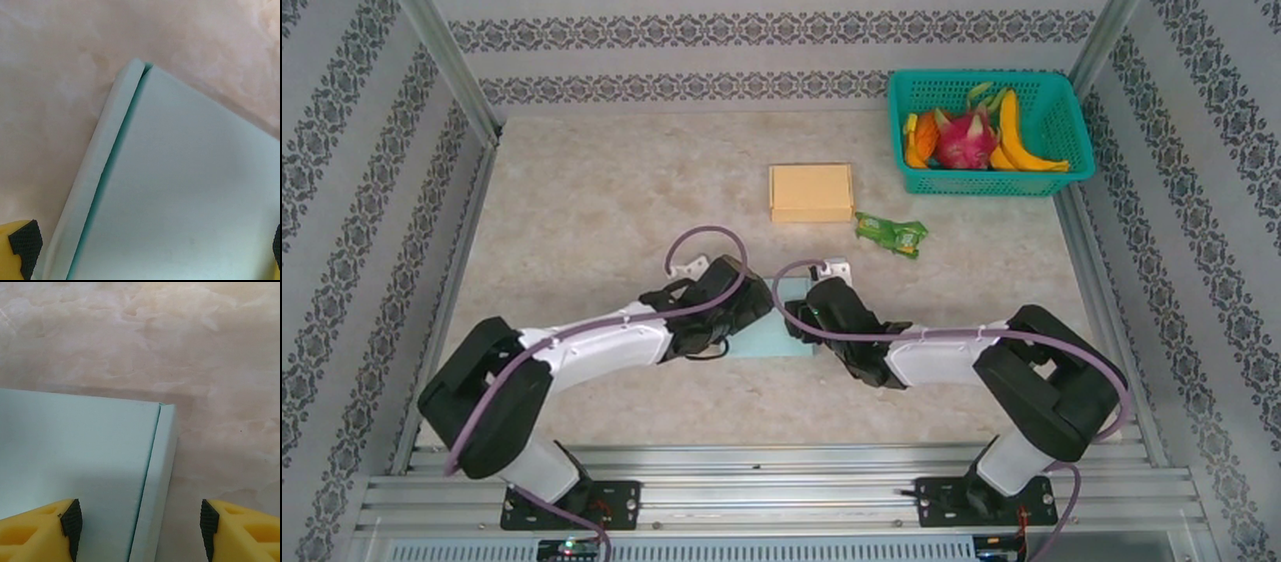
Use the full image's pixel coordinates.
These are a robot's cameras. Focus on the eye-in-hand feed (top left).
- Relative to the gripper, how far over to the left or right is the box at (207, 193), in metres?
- Right: 0.025 metres
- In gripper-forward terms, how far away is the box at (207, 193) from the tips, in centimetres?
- 2.5 centimetres
